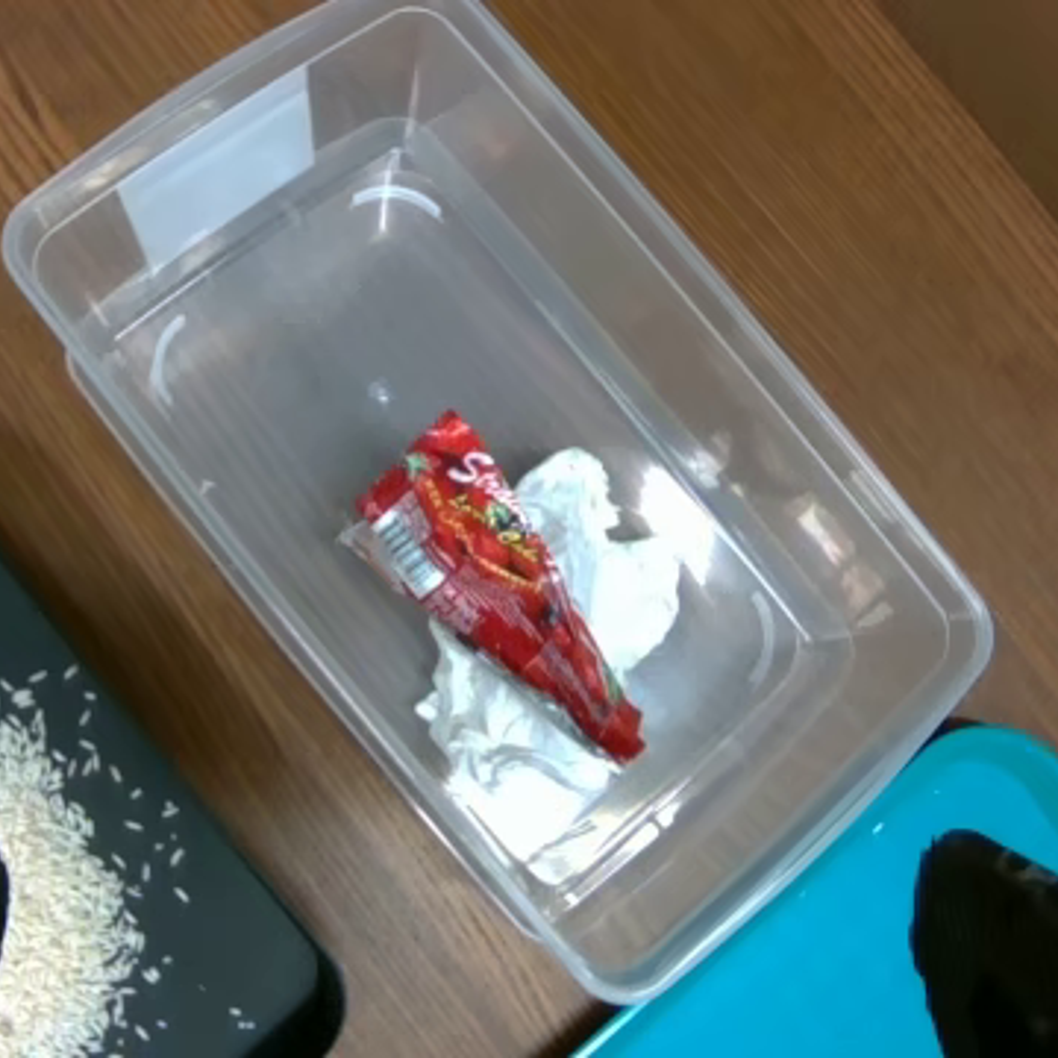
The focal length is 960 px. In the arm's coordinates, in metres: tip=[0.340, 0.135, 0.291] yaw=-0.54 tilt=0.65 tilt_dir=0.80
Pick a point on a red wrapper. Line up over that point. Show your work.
Red wrapper: pixel (451, 542)
Spot straight below the gripper: (333, 742)
Error right in the image ≈ 0.036 m
Error up in the image ≈ 0.072 m
Image right, in the arm's axes = (cos(yaw), sin(yaw)) = (cos(-0.54), sin(-0.54)) = (0.858, -0.514)
Image up, in the arm's axes = (-sin(yaw), cos(yaw)) = (0.514, 0.858)
Move = error right × image right + error up × image up = 0.036 × (0.858, -0.514) + 0.072 × (0.514, 0.858) = (0.068, 0.043) m
Target = tip + move = (0.340, 0.135) + (0.068, 0.043) = (0.408, 0.178) m
Length of the move = √(0.068² + 0.043²) = 0.080 m
Lined up already (within 0.02 m)? 0.080 ≥ 0.02, so no
